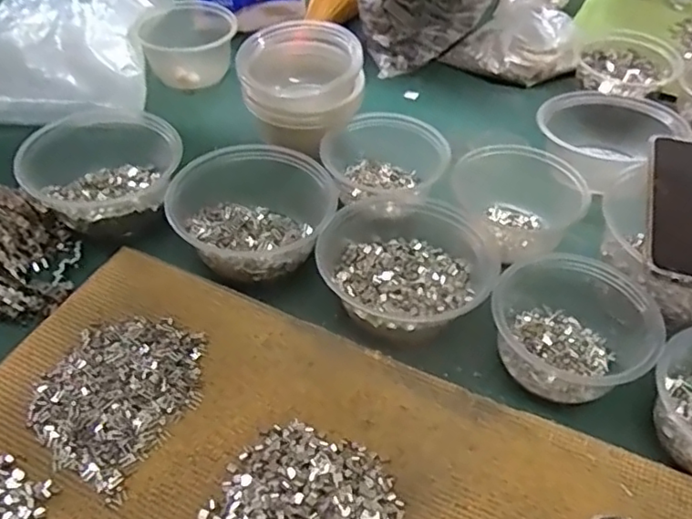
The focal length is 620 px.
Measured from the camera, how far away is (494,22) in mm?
785

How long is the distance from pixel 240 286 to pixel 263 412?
12.4cm

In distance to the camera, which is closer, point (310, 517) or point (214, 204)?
point (310, 517)

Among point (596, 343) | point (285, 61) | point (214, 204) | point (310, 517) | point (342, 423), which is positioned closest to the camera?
point (310, 517)

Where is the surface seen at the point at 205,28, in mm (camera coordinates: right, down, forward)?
(-181, -295, 812)

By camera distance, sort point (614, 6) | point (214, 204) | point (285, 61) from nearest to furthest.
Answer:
point (214, 204) → point (285, 61) → point (614, 6)

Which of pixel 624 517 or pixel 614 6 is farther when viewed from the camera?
pixel 614 6

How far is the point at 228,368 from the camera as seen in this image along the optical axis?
455 millimetres

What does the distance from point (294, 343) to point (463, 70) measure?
467mm

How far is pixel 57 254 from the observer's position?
527mm

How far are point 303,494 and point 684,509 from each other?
0.24 meters

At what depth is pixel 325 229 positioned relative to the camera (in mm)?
490

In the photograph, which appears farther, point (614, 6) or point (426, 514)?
point (614, 6)

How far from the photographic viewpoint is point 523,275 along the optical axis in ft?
1.52

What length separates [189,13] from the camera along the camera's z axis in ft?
2.54

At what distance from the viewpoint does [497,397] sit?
0.46 meters

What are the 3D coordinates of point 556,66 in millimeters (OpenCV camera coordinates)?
(247, -226, 746)

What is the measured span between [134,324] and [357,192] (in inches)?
9.39

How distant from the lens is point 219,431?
0.41 meters

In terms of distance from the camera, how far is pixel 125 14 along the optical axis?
30.08 inches

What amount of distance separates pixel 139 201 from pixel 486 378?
323 mm

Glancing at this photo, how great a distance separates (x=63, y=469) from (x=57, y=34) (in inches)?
21.20

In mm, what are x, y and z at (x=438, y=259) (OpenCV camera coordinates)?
(77, 1, 516)
